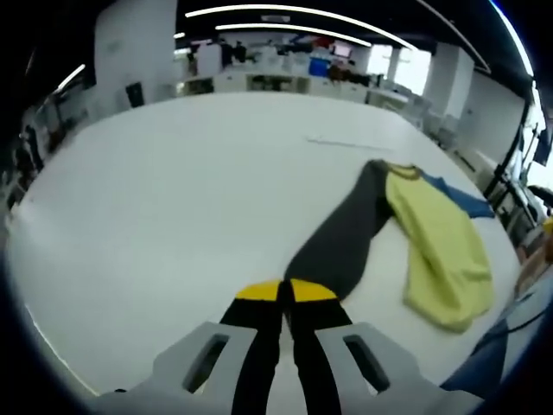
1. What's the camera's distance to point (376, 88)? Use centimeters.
220.3
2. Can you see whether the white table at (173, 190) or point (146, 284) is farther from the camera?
white table at (173, 190)
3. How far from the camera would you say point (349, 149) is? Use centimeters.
44.9
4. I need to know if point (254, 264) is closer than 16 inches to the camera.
yes
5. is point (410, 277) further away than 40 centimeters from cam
no
